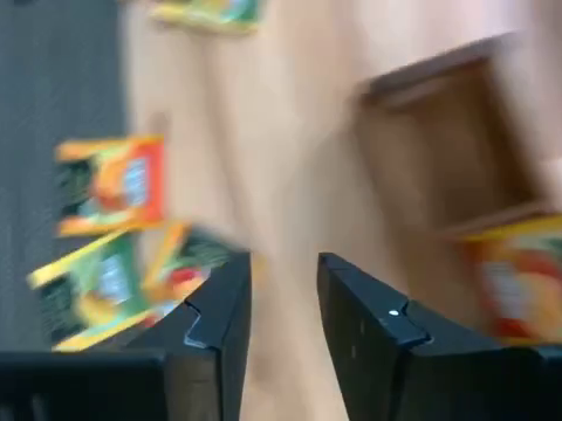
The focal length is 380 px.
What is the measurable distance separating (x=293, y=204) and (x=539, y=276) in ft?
0.444

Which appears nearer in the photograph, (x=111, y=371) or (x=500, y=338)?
(x=111, y=371)

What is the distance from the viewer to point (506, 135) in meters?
0.212

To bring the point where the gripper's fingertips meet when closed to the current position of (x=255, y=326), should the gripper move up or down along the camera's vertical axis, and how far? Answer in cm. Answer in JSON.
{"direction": "down", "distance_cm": 5.8}

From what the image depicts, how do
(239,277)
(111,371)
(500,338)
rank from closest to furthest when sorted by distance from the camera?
(111,371) → (239,277) → (500,338)

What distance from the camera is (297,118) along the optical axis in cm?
25.4

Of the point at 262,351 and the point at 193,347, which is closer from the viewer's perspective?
the point at 193,347

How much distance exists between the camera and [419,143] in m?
0.241

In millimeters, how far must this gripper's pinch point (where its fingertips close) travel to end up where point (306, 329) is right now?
146

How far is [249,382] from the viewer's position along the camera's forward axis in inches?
9.59

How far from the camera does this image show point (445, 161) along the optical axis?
23.8 centimetres

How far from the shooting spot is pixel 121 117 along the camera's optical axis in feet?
0.872

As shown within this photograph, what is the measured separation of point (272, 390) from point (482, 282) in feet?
0.465

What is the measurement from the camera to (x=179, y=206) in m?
0.257

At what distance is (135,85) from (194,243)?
12.3 cm

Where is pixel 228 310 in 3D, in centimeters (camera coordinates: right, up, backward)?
(-1.0, -1.8, -7.0)

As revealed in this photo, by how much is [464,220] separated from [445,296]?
0.046 m

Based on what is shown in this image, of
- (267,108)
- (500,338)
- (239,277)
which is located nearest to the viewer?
(239,277)

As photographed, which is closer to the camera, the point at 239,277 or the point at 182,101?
the point at 239,277

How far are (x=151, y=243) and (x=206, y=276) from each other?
4.5cm

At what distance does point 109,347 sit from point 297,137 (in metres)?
0.190

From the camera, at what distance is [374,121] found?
0.807 feet

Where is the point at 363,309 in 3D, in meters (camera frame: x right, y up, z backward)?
(0.016, -0.019, -0.075)

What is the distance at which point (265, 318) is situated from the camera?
24.6 centimetres

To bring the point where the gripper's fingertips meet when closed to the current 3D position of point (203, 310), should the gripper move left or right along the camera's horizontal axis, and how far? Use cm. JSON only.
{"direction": "left", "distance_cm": 1.7}

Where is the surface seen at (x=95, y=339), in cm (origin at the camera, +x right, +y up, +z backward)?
(-12.6, -8.8, -25.0)

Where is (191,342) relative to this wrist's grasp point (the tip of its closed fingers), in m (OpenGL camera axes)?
(-0.017, -0.003, 0.051)
